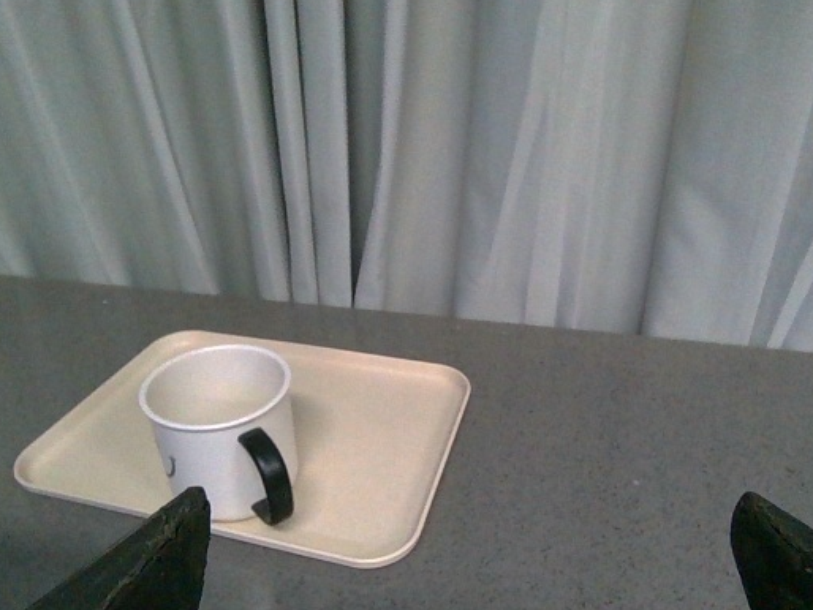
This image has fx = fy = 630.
Answer up or down. In the frame, which way is the handle from the mug?
down
Which sideways direction, as seen in the image, moves the gripper away from the handle?
right
Moving left or right — which one takes the gripper away from the mug?
right
